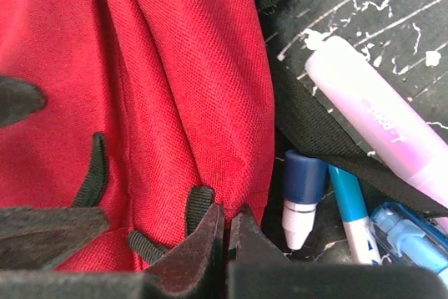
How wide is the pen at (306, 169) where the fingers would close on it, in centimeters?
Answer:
1.7 centimeters
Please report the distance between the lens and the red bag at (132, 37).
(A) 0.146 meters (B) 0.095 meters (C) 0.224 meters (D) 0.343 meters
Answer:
(A)
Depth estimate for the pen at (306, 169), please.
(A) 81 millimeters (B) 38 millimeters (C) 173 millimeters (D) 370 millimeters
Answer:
(C)
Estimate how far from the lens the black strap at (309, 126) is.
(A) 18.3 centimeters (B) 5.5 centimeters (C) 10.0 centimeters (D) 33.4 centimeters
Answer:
(A)
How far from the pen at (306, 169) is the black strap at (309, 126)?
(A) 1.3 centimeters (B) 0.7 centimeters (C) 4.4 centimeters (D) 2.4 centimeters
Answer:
(D)
